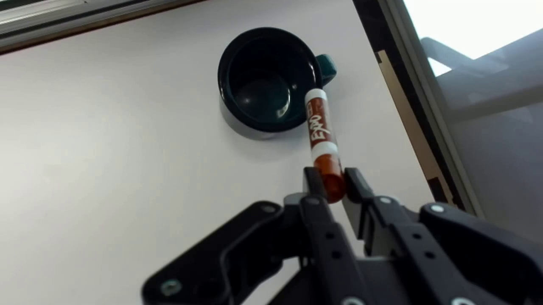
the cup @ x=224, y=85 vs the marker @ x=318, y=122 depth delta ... 9.6 cm.
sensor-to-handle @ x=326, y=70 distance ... 34.4 cm.
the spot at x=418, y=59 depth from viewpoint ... 124.3 cm.
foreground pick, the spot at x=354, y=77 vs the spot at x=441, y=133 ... The spot at x=354, y=77.
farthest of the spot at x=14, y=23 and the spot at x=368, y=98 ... The spot at x=368, y=98.
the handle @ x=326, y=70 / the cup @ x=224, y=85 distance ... 12.1 cm.
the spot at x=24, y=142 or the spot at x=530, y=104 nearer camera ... The spot at x=24, y=142.
